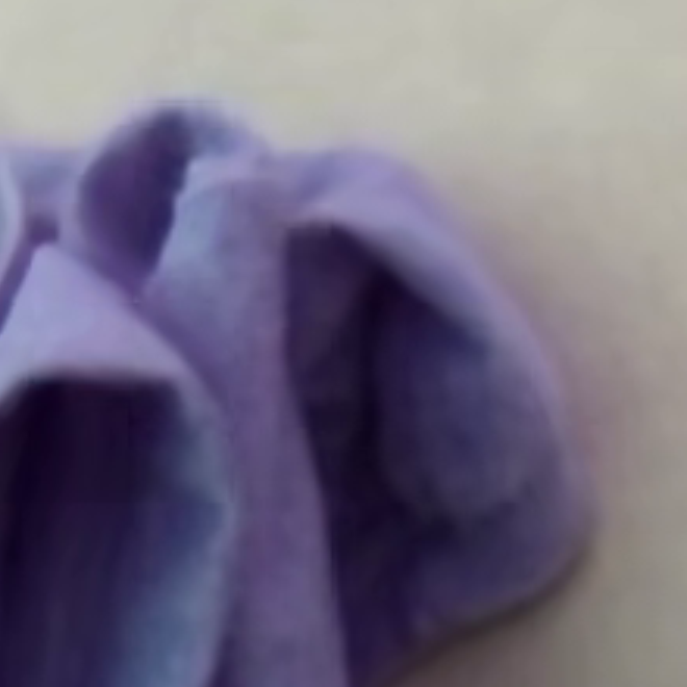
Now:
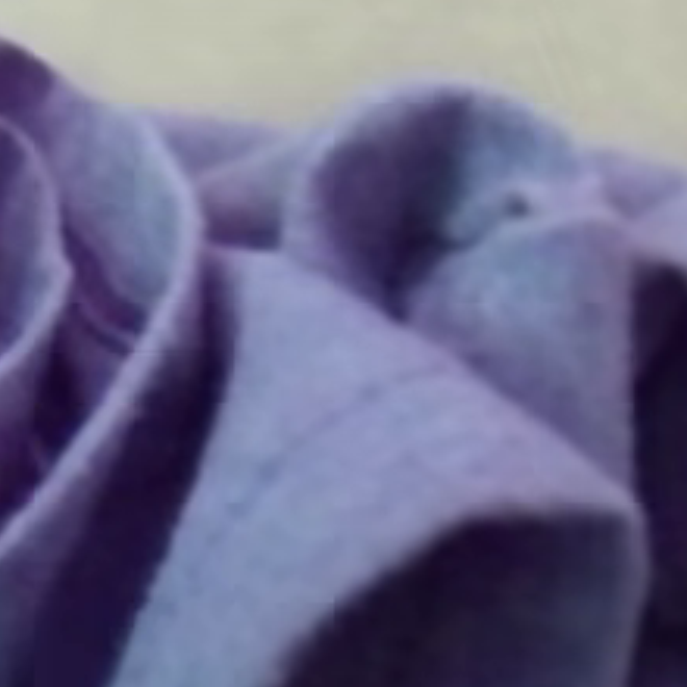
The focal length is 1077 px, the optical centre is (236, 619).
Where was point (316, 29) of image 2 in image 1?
[177, 66]
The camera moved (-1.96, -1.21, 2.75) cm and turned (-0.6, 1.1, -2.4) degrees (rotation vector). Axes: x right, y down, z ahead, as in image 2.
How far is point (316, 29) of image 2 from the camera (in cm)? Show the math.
Same point in image 1: (177, 66)
Lens distortion: too large to triangulate
Depth ≈ 12.8 cm
